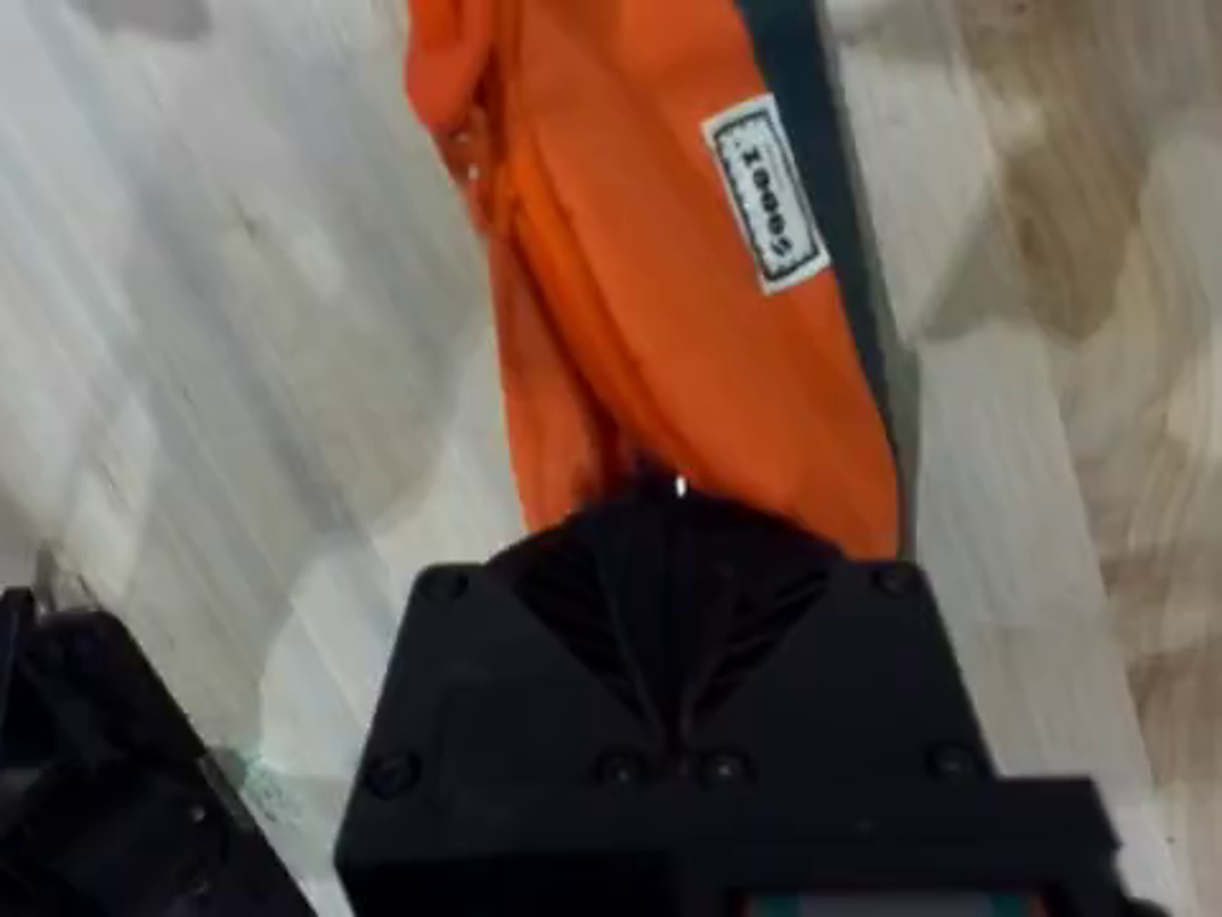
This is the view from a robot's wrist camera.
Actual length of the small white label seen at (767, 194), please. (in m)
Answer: 0.040
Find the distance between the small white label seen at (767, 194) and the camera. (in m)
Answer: 0.202
